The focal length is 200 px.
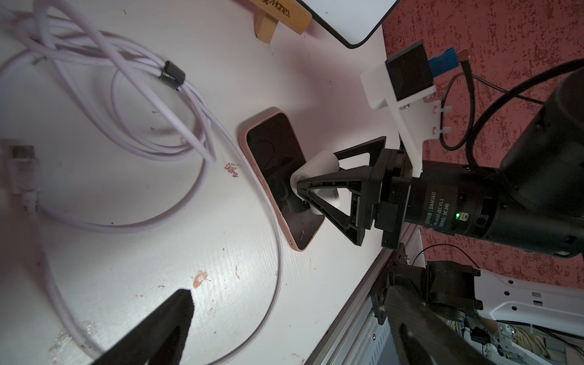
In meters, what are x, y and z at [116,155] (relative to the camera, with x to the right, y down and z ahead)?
(-0.115, -0.016, 0.136)

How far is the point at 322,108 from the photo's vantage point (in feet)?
1.048

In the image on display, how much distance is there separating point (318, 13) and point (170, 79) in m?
0.178

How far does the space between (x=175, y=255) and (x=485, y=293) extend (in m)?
0.449

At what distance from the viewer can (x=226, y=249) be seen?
18.7 centimetres

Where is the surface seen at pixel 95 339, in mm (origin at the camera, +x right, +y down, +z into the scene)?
(-116, 88, 121)

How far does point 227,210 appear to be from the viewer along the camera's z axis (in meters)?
0.191

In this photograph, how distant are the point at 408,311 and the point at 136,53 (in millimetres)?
218

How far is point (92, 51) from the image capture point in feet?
0.430

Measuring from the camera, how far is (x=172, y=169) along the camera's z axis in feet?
0.525

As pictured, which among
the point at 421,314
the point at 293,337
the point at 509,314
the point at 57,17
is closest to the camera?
the point at 421,314

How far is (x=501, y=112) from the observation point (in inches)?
19.65

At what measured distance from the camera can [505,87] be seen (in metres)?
0.487

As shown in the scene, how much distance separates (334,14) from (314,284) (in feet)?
1.027

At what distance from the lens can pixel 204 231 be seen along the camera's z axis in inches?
6.84

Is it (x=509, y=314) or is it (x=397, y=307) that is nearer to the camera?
(x=397, y=307)

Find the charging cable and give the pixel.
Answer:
(189,102)

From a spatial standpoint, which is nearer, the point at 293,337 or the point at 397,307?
the point at 397,307
